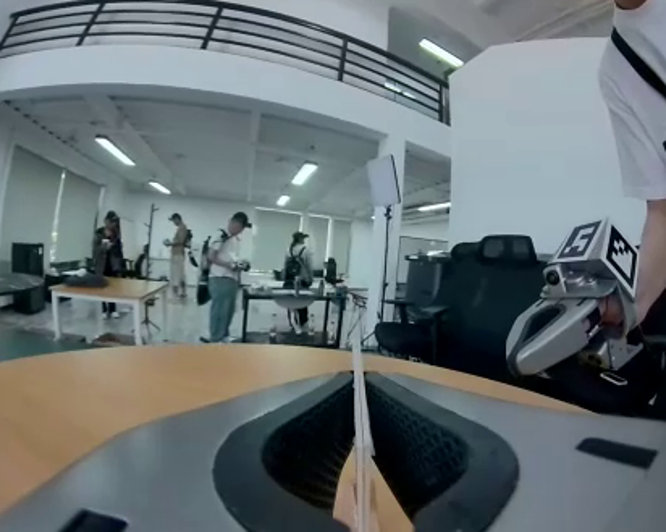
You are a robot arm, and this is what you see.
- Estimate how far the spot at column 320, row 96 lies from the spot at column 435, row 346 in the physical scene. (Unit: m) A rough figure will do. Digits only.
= 2.2
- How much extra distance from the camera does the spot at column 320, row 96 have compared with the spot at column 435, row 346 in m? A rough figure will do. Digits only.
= 0.9
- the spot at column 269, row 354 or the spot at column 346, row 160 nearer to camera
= spot at column 269, row 354
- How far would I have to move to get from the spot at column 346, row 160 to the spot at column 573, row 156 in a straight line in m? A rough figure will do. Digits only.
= 2.9
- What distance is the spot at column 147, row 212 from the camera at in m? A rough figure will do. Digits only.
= 4.9
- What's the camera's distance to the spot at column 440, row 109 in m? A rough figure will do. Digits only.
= 2.6
